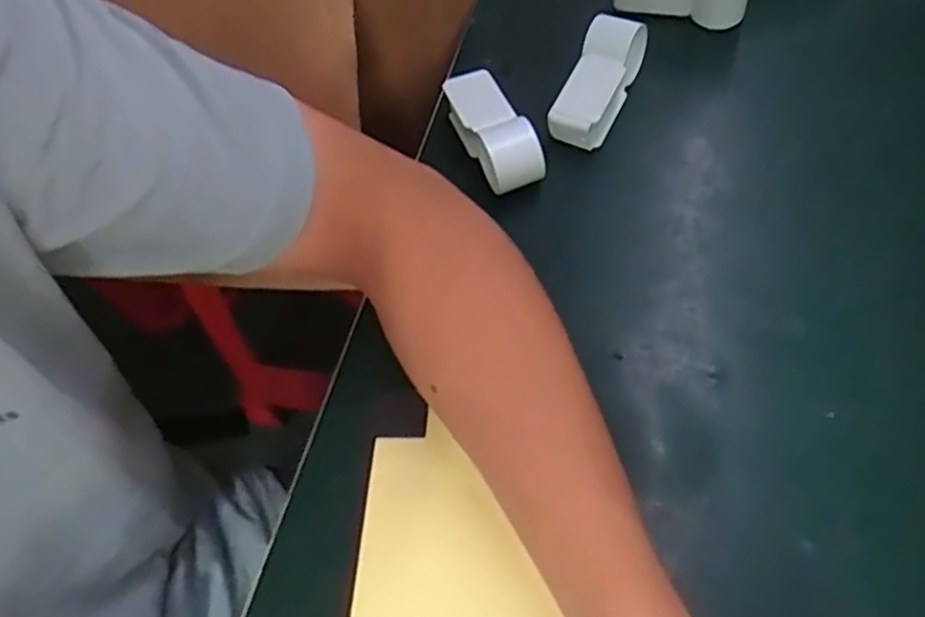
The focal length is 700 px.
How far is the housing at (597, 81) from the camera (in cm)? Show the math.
Edge pixels: (627, 19), (568, 144)
Physical size ~ 8.8 cm
Apparent size = sqrt((627 - 568)**2 + (144 - 19)**2) = 138 px
Distance = focal length * physical size / apparent size = 700 * 8.8 / 138 = 44.6 cm
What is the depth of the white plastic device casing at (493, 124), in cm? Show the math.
Edge pixels: (459, 75), (529, 184)
Physical size ~ 8.3 cm
Apparent size = sqrt((529 - 459)**2 + (184 - 75)**2) = 130 px
Distance = focal length * physical size / apparent size = 700 * 8.3 / 130 = 44.7 cm
